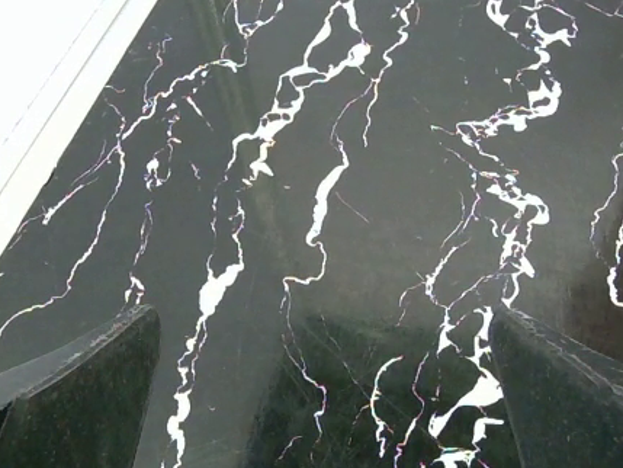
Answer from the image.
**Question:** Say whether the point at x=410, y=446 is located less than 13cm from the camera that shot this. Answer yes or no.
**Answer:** No.

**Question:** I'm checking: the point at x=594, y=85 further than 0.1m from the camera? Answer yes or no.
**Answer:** Yes.

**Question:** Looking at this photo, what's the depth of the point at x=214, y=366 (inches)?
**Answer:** Approx. 9.2in.

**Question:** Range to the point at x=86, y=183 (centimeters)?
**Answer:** Approx. 29.8cm.

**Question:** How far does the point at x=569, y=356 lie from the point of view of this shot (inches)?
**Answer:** Approx. 3.9in.

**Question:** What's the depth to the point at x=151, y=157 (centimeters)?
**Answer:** Approx. 30.3cm.

